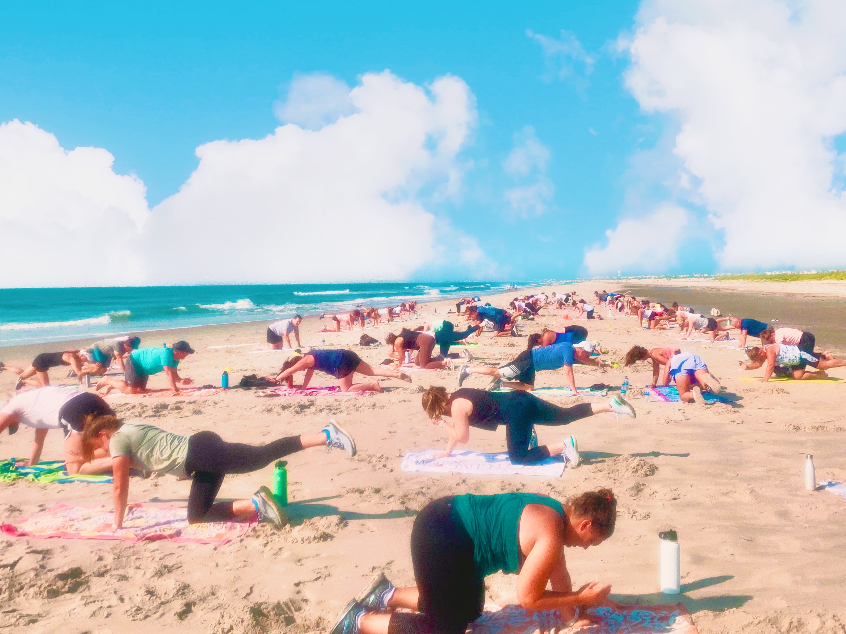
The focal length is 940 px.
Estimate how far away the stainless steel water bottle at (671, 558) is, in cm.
447.5
